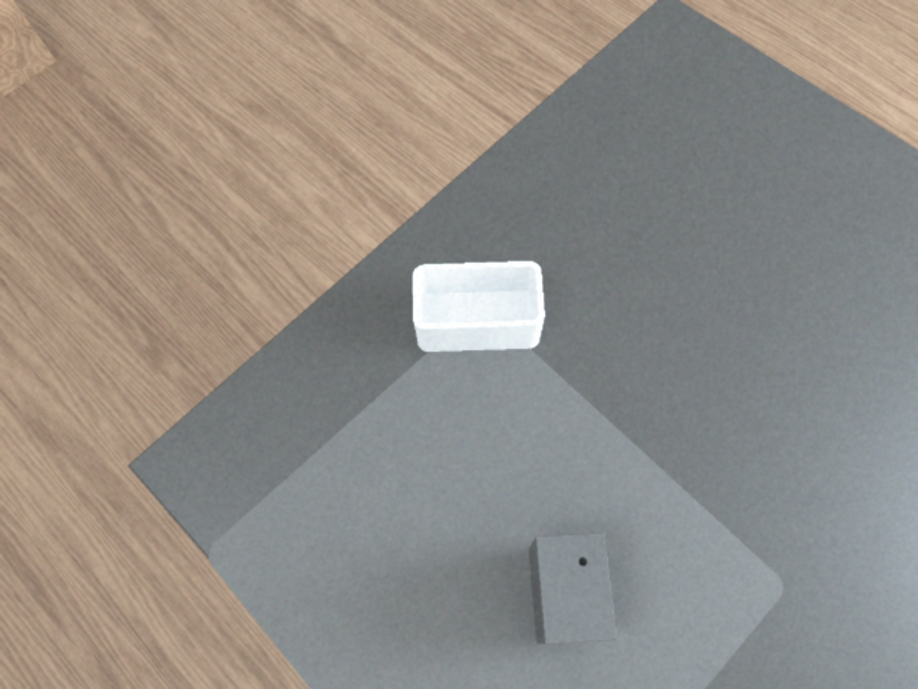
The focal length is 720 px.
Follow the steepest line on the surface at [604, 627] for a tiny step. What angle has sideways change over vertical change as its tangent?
90°
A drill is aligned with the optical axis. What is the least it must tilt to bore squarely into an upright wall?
68°
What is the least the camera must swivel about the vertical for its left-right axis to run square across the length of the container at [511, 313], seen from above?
89°
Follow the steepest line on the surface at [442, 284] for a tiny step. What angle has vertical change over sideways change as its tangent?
90°
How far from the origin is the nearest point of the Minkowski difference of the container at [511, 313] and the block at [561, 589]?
17 cm
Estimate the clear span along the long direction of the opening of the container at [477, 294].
10 cm
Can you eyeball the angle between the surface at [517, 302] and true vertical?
90°
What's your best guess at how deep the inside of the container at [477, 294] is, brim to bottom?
5 cm
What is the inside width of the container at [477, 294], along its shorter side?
5 cm
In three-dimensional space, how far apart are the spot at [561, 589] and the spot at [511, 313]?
25 cm
